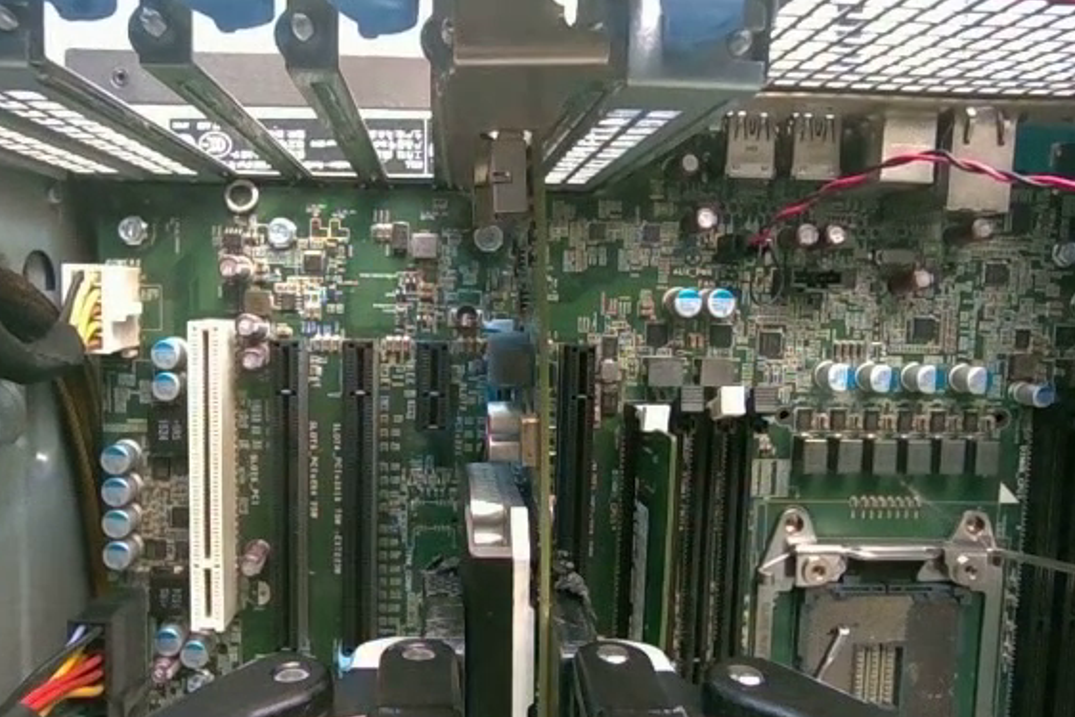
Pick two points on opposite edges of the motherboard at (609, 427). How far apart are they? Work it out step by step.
True size ~ 27.4 cm
Endpoints: (104, 397), (1030, 452)
Size in the image = sqrt((1030 - 104)**2 + (452 - 397)**2) = 928 px
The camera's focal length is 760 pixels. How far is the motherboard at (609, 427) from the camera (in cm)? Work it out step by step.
Depth = focal length * true size / size in the image = 760 * 27.4 / 928 = 22.4 cm
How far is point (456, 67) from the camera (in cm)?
10.7
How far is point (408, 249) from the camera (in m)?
0.215
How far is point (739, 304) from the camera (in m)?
0.218
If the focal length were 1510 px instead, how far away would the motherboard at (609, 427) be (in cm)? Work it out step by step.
Depth = focal length * true size / size in the image = 1510 * 27.4 / 928 = 44.6 cm
